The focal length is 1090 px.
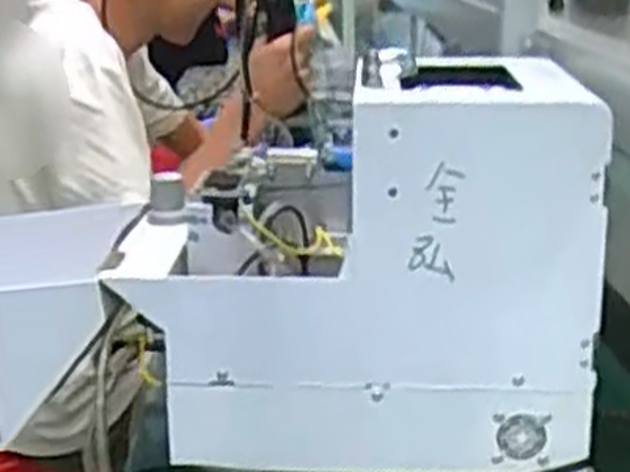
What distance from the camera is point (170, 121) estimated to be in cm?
172.0

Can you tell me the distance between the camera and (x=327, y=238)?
2.731ft

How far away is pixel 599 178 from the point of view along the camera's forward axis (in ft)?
2.360

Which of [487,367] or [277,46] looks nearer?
[487,367]

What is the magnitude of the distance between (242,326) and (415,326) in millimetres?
121

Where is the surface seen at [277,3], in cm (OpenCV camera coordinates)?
(-4.9, -29.9, 140.5)

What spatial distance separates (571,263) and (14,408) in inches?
16.36

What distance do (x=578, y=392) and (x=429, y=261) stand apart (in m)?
0.142

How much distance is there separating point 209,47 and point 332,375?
2.148 m

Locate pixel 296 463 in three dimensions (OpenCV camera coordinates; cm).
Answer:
(-1.4, 16.4, 79.1)

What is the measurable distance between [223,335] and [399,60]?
0.821 ft

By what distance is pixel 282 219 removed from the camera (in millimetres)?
802

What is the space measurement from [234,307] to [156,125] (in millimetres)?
1000

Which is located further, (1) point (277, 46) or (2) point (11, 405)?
(1) point (277, 46)

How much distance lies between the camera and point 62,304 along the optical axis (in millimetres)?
752

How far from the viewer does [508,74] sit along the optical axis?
0.877m

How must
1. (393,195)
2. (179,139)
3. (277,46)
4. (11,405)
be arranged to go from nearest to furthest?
1. (393,195)
2. (11,405)
3. (277,46)
4. (179,139)

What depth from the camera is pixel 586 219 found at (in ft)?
2.385

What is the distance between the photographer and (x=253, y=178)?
85.0 cm

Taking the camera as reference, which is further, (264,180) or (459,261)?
(264,180)

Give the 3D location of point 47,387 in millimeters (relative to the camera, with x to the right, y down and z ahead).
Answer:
(-195, 111, 799)

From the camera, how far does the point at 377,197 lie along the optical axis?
2.420 feet

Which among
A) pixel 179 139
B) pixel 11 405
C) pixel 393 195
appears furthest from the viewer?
pixel 179 139
